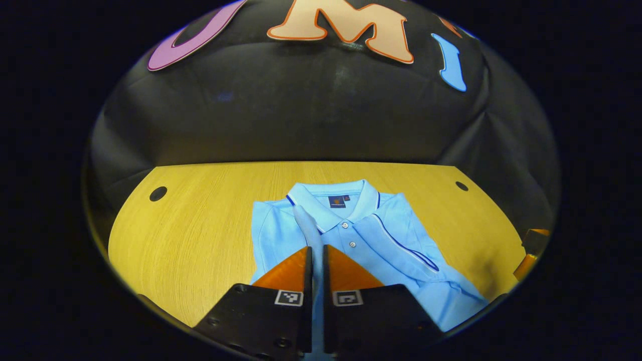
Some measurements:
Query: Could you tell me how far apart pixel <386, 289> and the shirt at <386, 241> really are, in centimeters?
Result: 13.4 centimeters.
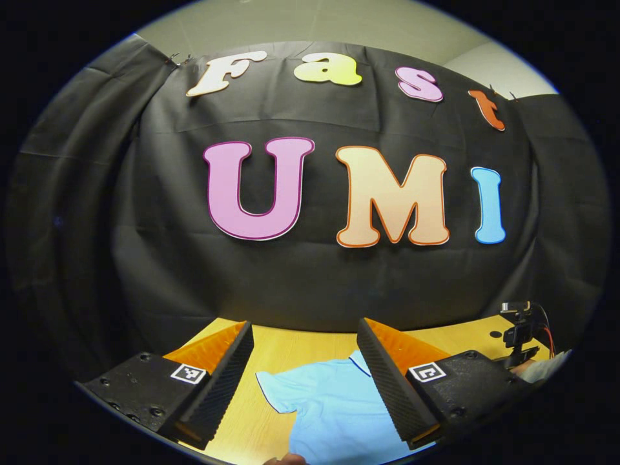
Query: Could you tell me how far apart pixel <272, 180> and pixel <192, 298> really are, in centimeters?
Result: 48.9 centimeters.
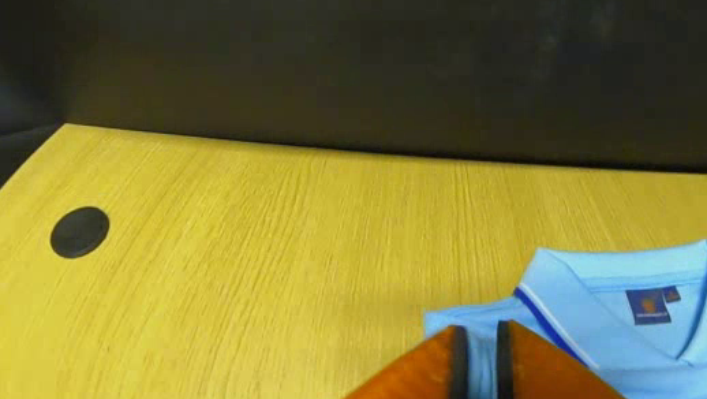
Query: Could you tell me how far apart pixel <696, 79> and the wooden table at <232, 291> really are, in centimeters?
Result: 35.3 centimeters.
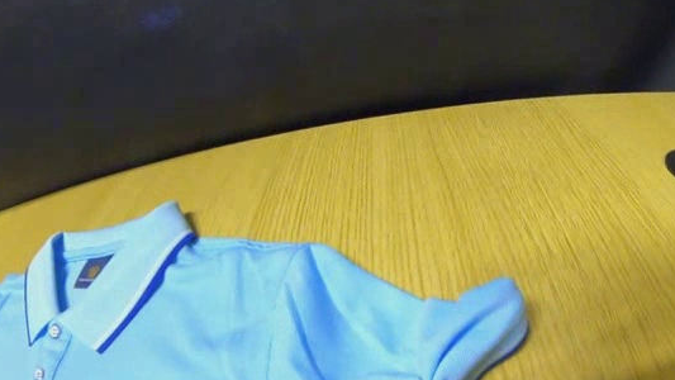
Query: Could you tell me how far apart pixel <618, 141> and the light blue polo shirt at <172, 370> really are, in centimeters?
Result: 32.9 centimeters.
